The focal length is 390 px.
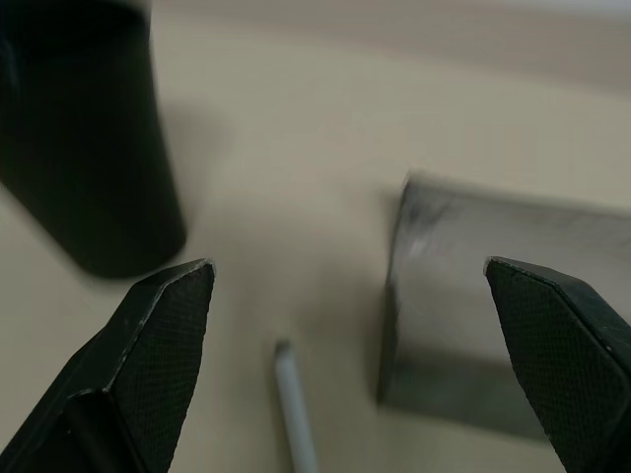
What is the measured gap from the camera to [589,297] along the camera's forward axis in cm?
7.1

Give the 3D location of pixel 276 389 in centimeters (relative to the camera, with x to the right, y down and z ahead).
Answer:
(-1.6, 6.4, 16.4)

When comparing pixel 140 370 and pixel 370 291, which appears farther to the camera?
pixel 370 291

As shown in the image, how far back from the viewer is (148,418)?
6.4cm

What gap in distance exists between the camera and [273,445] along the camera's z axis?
0.149 metres

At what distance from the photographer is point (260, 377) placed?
0.542 feet

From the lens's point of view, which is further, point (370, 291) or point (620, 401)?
point (370, 291)

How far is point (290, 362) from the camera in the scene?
170 millimetres

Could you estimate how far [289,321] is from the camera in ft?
0.603

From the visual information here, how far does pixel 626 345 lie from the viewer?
0.060 meters

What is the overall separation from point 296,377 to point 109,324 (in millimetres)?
113

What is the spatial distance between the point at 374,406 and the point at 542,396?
0.098 m

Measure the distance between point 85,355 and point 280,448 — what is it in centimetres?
11.0

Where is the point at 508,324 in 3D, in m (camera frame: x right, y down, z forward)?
(0.046, 0.021, 0.092)

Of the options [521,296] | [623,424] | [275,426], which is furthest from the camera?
[275,426]

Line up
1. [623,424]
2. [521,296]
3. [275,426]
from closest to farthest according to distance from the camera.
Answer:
[623,424] < [521,296] < [275,426]

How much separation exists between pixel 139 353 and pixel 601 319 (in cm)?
7.8

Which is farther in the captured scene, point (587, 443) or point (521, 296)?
point (521, 296)

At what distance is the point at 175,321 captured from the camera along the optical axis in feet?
0.254

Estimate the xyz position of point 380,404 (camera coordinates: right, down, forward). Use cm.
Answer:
(2.7, 7.1, 16.4)

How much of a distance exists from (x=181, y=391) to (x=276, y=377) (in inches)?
3.70

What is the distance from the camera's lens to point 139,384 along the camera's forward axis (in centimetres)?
6.2
